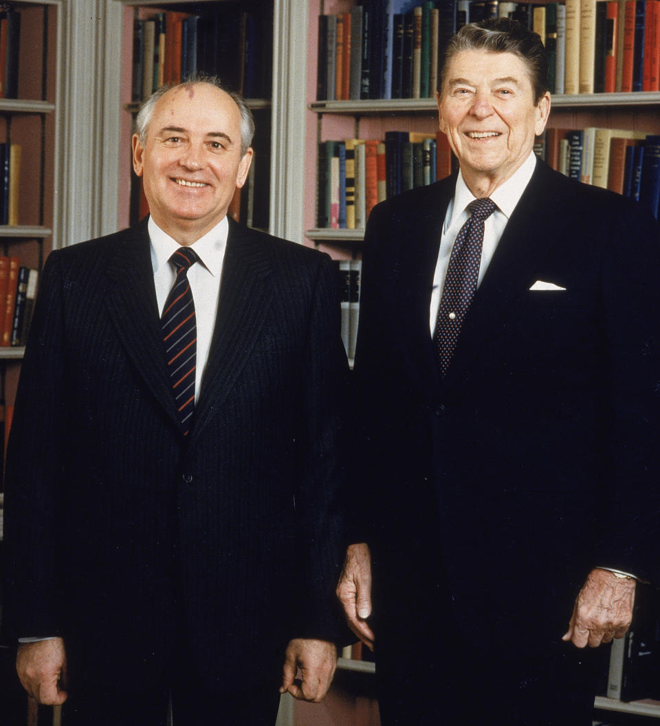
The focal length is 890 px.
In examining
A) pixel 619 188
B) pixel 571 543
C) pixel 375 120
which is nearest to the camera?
pixel 571 543

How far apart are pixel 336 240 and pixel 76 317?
1.46m

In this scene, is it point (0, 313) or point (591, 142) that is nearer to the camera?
point (591, 142)

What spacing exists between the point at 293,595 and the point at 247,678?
6.7 inches

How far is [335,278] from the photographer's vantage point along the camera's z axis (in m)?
1.78

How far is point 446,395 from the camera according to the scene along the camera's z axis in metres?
1.59

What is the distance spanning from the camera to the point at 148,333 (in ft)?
5.25

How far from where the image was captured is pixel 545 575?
1.58 metres

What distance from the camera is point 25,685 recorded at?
1.68 m

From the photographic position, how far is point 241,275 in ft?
5.52

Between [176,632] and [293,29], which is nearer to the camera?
[176,632]

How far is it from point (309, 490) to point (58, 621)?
1.70 ft

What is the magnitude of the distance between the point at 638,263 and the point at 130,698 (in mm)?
1177

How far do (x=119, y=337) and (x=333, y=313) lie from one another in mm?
412

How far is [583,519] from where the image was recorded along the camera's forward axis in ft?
5.16

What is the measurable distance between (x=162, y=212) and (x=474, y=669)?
1.03 metres

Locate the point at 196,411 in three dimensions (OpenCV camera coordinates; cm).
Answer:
(-24, 9, 158)

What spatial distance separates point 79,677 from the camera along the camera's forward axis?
1621 millimetres

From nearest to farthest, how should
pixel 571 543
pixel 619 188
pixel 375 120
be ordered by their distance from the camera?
1. pixel 571 543
2. pixel 619 188
3. pixel 375 120

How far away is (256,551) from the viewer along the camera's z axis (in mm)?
1626

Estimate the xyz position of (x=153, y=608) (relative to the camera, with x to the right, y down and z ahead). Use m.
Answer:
(-0.31, 0.44, 1.59)

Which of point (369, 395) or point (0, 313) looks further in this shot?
point (0, 313)

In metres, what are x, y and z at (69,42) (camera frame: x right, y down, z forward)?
(-0.89, -1.09, 3.04)
